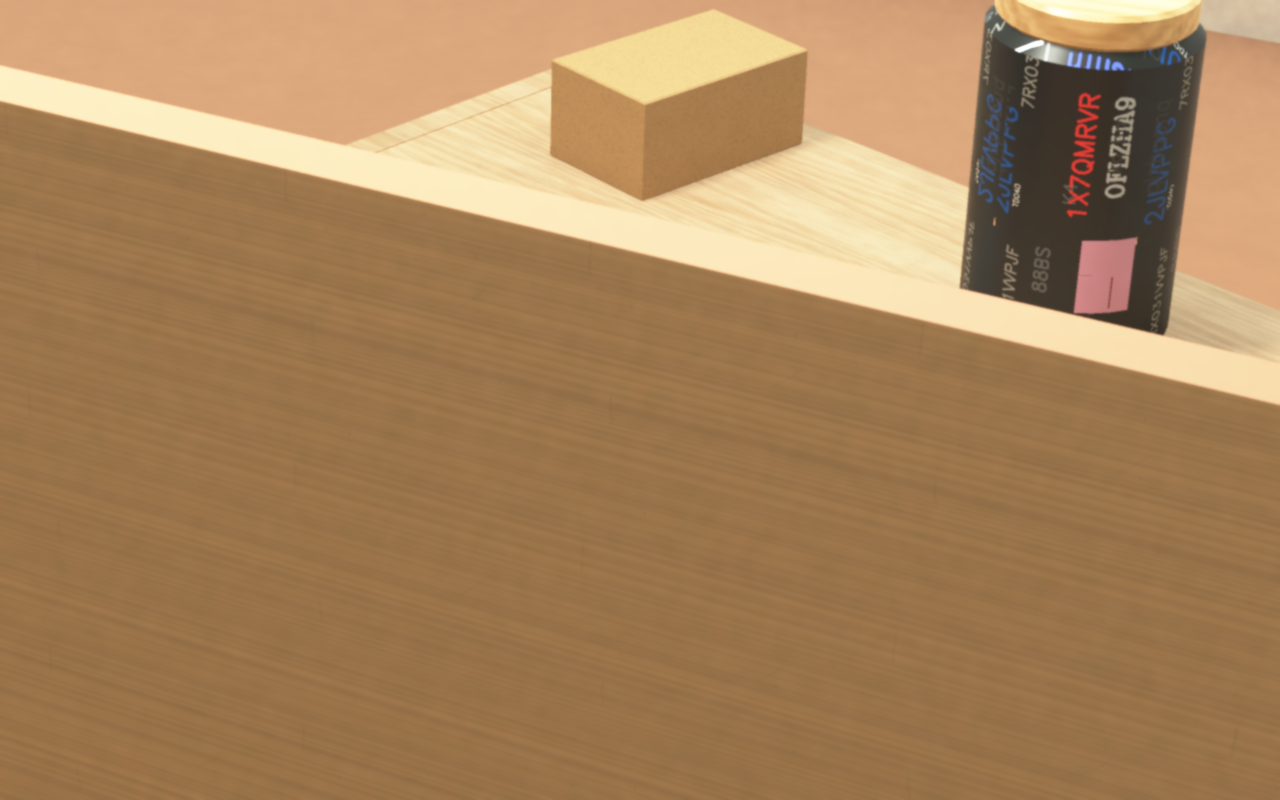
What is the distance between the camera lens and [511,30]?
4.250 meters

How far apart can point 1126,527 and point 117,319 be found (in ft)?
0.955

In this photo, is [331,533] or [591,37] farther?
[591,37]

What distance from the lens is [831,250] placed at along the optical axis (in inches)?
50.55

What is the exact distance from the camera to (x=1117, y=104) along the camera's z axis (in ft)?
3.718

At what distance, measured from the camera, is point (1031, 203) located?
3.812 feet

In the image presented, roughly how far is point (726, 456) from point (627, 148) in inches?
23.02

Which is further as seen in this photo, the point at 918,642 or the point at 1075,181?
the point at 1075,181

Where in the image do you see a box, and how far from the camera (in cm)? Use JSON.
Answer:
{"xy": [677, 103], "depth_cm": 131.2}

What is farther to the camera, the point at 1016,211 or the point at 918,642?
the point at 1016,211

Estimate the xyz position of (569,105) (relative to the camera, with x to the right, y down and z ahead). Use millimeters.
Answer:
(-32, -135, 1339)

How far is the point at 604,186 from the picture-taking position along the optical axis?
1.334 meters

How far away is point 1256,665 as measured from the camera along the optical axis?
705 millimetres

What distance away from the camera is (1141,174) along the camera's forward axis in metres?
1.152

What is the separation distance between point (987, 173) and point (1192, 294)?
0.136 meters

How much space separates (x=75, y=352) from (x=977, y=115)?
47.1cm

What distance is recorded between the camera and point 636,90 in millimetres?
1309

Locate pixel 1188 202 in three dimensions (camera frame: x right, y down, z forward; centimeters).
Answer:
(71.4, -25.7, 380.6)
